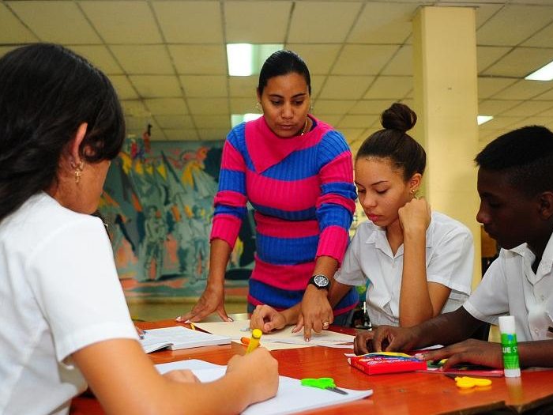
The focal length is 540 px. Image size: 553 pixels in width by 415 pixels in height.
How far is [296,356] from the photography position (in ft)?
4.01

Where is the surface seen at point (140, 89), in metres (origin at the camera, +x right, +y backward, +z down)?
(-1.46, -5.70, -1.26)

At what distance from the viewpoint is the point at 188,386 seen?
67 centimetres

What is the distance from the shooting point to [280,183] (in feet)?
6.04

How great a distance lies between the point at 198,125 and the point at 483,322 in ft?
20.7

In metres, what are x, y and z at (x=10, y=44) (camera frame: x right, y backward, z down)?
(-2.20, -4.39, -1.35)

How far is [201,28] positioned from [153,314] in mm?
4157

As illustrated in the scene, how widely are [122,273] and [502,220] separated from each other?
25.5 feet

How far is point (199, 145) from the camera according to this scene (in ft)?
27.8

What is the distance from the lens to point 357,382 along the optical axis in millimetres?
964

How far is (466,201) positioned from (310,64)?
6.31 feet

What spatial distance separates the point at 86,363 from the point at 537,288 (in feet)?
3.61

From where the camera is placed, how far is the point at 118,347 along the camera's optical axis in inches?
24.0

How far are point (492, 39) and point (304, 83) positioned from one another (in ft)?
11.3

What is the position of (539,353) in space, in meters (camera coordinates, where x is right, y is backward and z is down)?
(0.49, -1.02, 0.27)

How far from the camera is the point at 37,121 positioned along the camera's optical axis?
70 centimetres

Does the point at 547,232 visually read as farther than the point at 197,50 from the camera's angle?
No

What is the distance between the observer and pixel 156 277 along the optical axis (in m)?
8.53

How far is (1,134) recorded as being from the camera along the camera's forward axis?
70 centimetres

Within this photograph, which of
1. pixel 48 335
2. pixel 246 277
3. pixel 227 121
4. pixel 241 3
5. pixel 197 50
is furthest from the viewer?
pixel 246 277

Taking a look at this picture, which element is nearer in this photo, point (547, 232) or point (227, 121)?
point (547, 232)

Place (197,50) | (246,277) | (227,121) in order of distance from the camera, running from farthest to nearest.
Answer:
(246,277) > (227,121) > (197,50)

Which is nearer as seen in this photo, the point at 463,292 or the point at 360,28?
the point at 463,292
